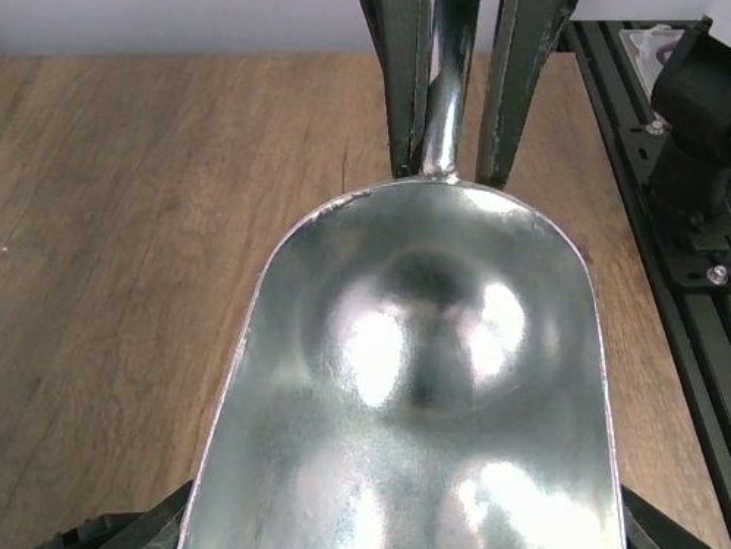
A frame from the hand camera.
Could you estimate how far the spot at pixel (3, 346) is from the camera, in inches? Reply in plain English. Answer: The camera sees the spot at pixel (3, 346) at a depth of 17.2 in.
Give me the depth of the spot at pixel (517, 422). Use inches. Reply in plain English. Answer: The depth of the spot at pixel (517, 422) is 3.8 in.
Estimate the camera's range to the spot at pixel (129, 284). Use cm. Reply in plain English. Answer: The camera sees the spot at pixel (129, 284) at a depth of 46.9 cm.
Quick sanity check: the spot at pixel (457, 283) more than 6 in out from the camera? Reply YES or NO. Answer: NO
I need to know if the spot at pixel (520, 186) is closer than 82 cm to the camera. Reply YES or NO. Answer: YES
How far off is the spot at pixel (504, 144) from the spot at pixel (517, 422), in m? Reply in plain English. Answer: Measured in 3D, the distance from the spot at pixel (517, 422) to the spot at pixel (504, 144) is 0.058 m.
